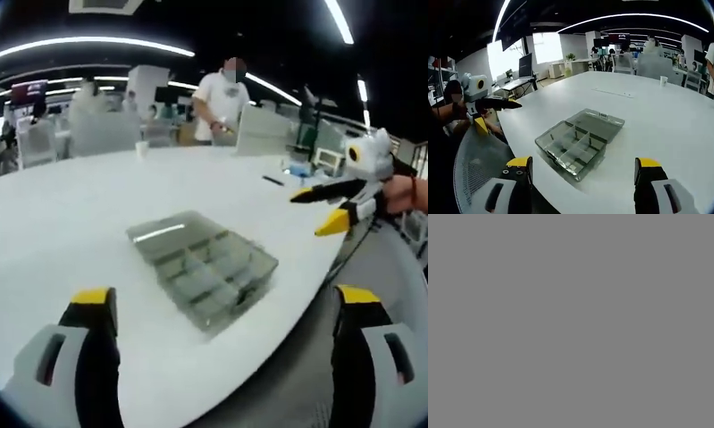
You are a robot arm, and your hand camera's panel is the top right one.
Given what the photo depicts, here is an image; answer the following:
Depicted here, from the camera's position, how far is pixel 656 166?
2.43 inches

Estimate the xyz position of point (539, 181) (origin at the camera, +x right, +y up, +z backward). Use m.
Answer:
(-0.083, -0.181, -0.199)

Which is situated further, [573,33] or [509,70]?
[573,33]

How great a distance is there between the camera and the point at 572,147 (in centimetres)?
22.5

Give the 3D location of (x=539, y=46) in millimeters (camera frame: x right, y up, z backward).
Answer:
(-1613, 2989, -4391)

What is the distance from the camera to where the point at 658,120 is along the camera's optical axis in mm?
300

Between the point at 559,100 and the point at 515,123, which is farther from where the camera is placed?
the point at 559,100

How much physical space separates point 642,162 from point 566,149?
236 mm

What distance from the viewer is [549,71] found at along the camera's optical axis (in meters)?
4.990

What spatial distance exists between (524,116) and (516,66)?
4411 mm

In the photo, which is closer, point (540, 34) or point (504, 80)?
point (504, 80)

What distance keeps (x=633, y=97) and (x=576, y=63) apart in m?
4.009

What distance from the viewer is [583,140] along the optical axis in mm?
247

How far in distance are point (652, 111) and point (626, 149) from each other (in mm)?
257

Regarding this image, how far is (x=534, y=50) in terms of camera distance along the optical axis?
4.306 m

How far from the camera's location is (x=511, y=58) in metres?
3.653

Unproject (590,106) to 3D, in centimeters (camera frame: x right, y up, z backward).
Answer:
(9.2, 0.3, -48.4)

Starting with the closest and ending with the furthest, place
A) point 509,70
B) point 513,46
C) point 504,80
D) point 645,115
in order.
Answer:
point 645,115 → point 504,80 → point 509,70 → point 513,46

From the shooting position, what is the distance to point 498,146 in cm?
27.4

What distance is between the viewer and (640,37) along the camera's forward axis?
4.104 metres

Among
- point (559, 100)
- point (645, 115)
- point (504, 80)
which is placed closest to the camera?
point (645, 115)

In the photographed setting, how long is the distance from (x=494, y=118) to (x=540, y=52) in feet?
12.214

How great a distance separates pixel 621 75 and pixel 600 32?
6371 mm
